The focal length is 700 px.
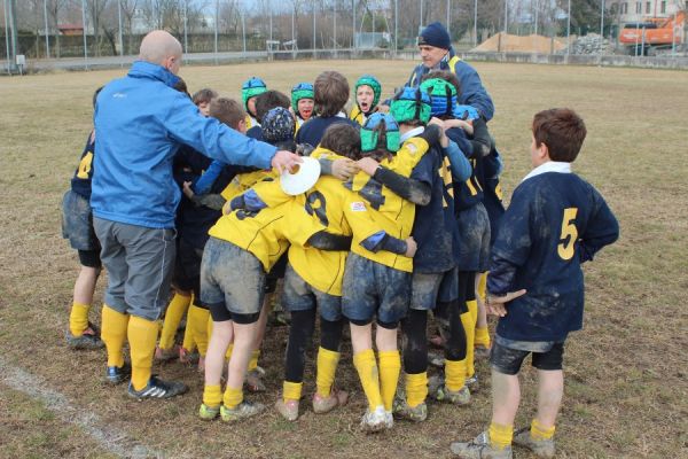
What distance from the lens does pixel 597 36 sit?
4559 centimetres

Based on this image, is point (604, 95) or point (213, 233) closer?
point (213, 233)

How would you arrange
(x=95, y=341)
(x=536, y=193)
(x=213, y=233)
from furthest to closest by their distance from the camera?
(x=95, y=341)
(x=213, y=233)
(x=536, y=193)

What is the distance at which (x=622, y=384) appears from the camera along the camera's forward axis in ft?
15.3

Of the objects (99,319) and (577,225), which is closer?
(577,225)

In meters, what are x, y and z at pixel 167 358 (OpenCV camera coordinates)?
(-1.28, 0.94, 5.09)

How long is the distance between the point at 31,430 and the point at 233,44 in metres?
55.8

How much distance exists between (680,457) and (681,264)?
3.67 metres

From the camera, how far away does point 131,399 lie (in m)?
4.48

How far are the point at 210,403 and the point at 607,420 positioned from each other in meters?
2.40

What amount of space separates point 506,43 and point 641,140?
1414 inches

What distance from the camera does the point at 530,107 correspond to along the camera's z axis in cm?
2019

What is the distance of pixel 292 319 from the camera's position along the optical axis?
169 inches

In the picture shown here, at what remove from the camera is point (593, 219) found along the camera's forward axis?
367 centimetres

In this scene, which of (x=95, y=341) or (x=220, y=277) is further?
(x=95, y=341)

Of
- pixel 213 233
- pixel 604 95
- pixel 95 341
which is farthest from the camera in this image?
pixel 604 95

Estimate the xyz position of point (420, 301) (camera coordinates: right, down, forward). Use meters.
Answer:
(0.45, 0.42, 4.11)

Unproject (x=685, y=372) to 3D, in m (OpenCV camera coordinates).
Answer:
(2.37, 0.99, 4.85)

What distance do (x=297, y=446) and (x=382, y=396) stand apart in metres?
0.59

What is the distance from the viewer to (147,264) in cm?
431

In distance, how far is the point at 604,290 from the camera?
641cm

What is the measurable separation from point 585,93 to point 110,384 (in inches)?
897

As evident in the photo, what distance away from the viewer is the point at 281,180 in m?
3.97
